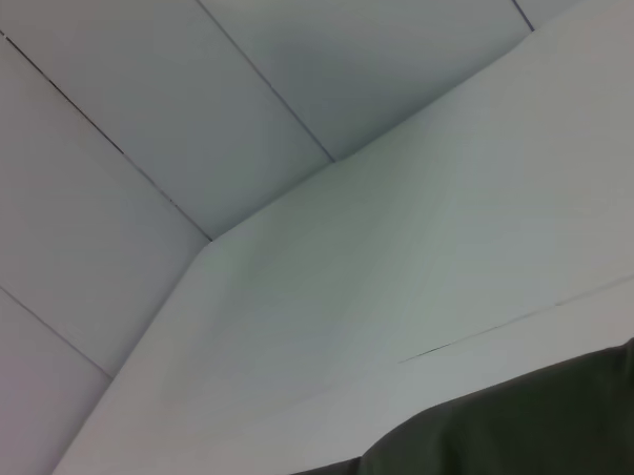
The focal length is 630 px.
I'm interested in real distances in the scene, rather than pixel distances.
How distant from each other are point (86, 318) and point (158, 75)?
0.450 m

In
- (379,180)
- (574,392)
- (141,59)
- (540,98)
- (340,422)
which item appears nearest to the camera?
(574,392)

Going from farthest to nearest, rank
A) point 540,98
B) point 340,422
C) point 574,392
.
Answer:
point 540,98, point 340,422, point 574,392

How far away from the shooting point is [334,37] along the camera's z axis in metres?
0.999

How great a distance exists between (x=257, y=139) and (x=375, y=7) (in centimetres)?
33.0

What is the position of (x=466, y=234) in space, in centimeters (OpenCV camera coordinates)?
(14.4, -0.3, 61.4)

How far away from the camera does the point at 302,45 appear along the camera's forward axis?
1.024 meters

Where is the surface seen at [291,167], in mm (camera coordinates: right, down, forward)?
(-47, -130, 1179)

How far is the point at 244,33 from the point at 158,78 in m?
0.198

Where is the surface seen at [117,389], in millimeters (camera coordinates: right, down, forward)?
(-328, 250, 1057)

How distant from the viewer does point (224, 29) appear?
104.7 cm

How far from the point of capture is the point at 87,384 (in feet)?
3.645

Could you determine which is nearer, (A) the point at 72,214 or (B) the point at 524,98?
(B) the point at 524,98

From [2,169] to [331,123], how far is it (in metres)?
0.566

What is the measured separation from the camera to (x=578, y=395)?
365 millimetres

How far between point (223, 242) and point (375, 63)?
49.1 cm

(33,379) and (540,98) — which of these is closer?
(540,98)

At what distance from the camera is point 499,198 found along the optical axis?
62.2 cm

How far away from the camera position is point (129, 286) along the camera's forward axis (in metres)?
1.224

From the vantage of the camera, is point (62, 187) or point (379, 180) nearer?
point (379, 180)

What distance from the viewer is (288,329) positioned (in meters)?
0.744

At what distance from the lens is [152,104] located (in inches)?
46.41

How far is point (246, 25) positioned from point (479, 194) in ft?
1.813
